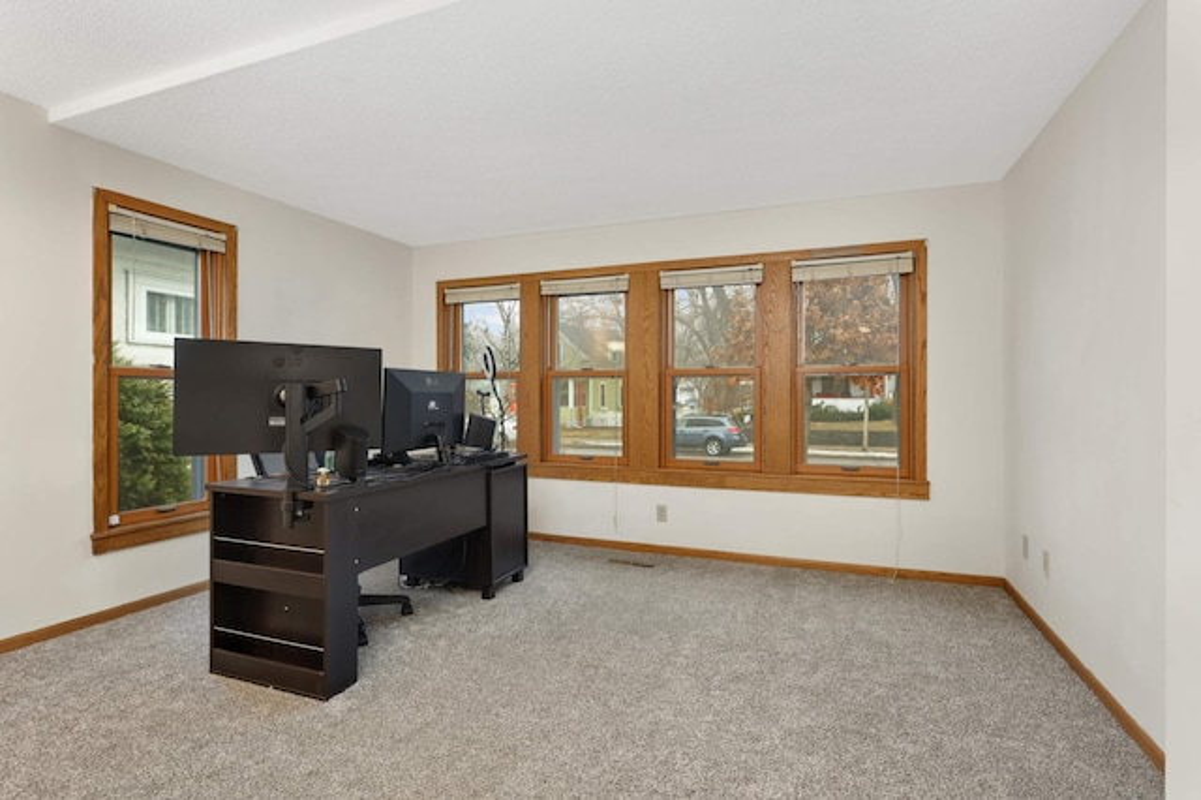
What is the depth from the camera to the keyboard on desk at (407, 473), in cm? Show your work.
Edges: (367, 473), (441, 467)
Physical span parallel to the image plane ≈ 39.1 cm
Span in pixels = sqrt((441 - 367)^2 + (473 - 467)^2) = 74 px
Focal length ≈ 610 px
Distance = focal length * physical span / span in pixels = 610 * 39.1 / 74 = 322.3 cm
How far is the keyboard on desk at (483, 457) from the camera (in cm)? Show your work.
Edges: (454, 456), (513, 458)
Physical span parallel to the image plane ≈ 37.4 cm
Span in pixels = sqrt((513 - 454)^2 + (458 - 456)^2) = 59 px
Distance = focal length * physical span / span in pixels = 610 * 37.4 / 59 = 386.7 cm
